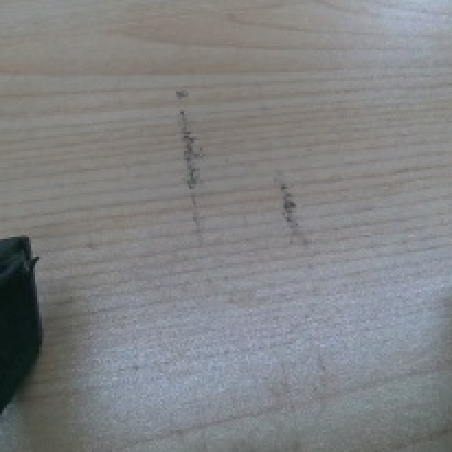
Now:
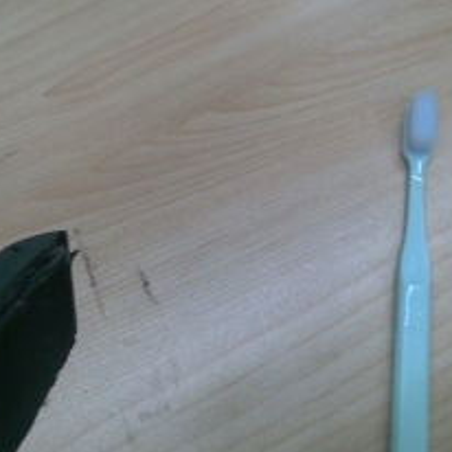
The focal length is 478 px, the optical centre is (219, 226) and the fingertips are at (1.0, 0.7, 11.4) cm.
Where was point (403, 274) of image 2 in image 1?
out of view
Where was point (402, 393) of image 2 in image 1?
out of view
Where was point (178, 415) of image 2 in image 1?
out of view
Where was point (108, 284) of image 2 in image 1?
[220, 188]
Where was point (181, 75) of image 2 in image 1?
out of view
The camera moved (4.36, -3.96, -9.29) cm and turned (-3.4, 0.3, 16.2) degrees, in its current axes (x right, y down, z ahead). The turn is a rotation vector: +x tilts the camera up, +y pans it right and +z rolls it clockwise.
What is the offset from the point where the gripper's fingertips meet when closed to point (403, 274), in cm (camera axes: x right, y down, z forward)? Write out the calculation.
Same point in image 1: out of view, so can't triangulate
Depth ≈ 18.6 cm
Right of the camera = (x - centre x) · depth / focal length = (403 - 219) · 18.6 / 478 = 7.2 cm
Down from the camera = (y - centre y) · depth / focal length = (274 - 226) · 18.6 / 478 = 1.9 cm
From the fingertips = (right, down, depth) - fingertips = (7.2, 1.9, 18.6) - (1.0, 0.7, 11.4) = (6.2, 1.2, 7.2) cm
Would closing now pinch that exact spot? no
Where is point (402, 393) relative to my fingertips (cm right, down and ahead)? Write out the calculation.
Same point in image 1: out of view, so can't triangulate
Depth ≈ 16.9 cm
Right of the camera = (x - centre x) · depth / focal length = (402 - 219) · 16.9 / 478 = 6.5 cm
Down from the camera = (y - centre y) · depth / focal length = (393 - 226) · 16.9 / 478 = 5.9 cm
From the fingertips = (right, down, depth) - fingertips = (6.5, 5.9, 16.9) - (1.0, 0.7, 11.4) = (5.5, 5.2, 5.5) cm
Would closing now pinch that exact spot? no
